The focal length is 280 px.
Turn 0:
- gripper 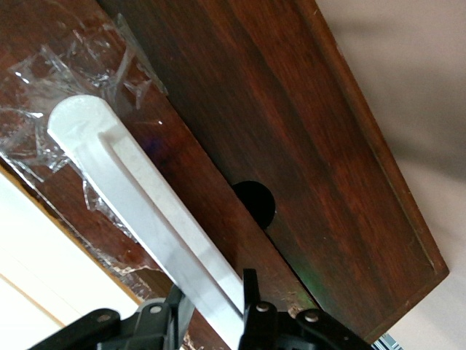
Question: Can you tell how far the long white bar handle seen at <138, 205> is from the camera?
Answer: About 12.2 cm

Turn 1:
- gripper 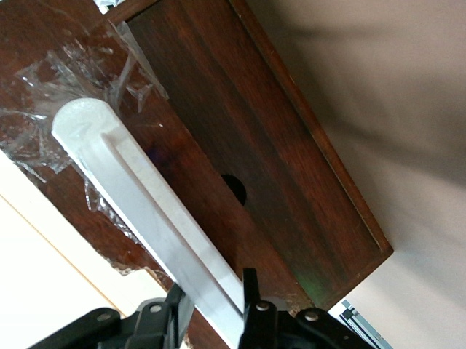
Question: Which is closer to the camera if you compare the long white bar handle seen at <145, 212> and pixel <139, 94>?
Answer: The long white bar handle seen at <145, 212>

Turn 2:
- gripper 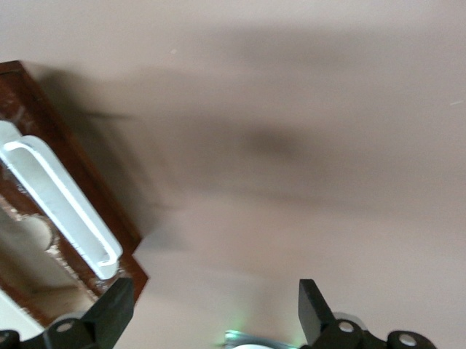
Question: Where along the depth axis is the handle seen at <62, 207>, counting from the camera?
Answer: About 31.2 cm

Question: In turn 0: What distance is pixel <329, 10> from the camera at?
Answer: About 18.4 cm

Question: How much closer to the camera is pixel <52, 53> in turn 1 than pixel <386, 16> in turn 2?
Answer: 16.2 cm

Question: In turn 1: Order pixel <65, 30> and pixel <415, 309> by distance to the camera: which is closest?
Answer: Pixel <65, 30>

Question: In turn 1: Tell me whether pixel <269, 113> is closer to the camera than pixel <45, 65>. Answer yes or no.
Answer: No

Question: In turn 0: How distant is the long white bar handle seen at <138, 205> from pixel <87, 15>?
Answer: About 9.4 cm

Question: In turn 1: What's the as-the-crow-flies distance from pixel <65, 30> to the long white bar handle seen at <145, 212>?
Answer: About 9.3 cm

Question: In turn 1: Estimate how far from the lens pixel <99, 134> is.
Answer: About 11.9 cm

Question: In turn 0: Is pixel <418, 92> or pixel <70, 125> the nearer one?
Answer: Pixel <70, 125>

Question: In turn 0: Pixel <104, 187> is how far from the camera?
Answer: About 11.9 cm

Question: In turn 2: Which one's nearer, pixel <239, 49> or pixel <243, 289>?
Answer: Pixel <239, 49>

